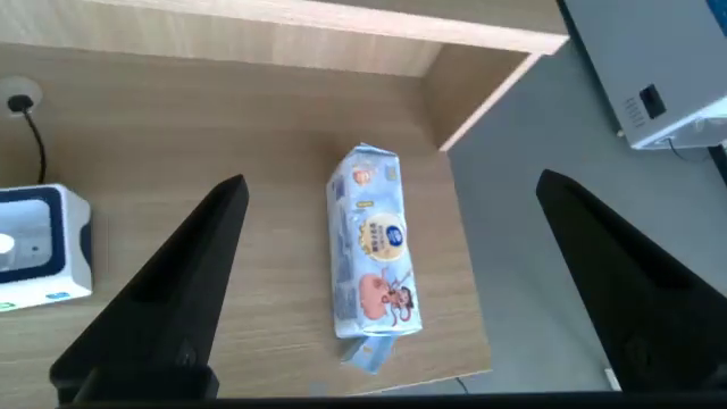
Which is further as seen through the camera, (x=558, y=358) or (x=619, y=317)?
(x=558, y=358)

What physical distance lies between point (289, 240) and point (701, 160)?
230.1 cm

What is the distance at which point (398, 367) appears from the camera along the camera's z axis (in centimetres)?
47.8

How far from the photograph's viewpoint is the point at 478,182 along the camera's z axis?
1484mm

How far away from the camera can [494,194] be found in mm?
1484

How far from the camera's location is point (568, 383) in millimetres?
1296

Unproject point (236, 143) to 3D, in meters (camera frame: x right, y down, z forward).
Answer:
(-0.177, -0.083, 0.516)

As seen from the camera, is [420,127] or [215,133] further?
[420,127]

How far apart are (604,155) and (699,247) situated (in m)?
0.589

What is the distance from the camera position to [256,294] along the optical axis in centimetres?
46.0

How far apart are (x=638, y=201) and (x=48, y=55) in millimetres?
2067

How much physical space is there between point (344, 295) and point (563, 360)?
126.0 centimetres

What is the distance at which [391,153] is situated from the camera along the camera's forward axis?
461mm

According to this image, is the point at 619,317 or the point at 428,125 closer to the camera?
the point at 619,317

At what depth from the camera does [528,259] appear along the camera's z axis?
1425 millimetres

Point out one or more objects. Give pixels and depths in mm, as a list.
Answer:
- scanner (40,248): 357 mm
- wipes pack (373,256): 405 mm

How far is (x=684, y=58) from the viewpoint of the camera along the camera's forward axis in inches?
57.55

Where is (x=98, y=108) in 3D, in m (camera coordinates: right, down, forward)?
(-0.347, -0.124, 0.478)
